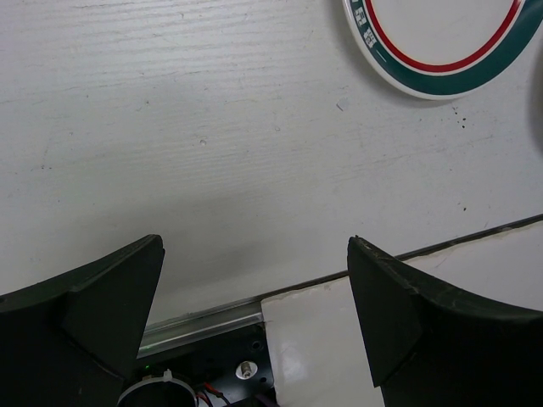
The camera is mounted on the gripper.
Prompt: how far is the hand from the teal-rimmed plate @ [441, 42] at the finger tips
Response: 22.3 cm

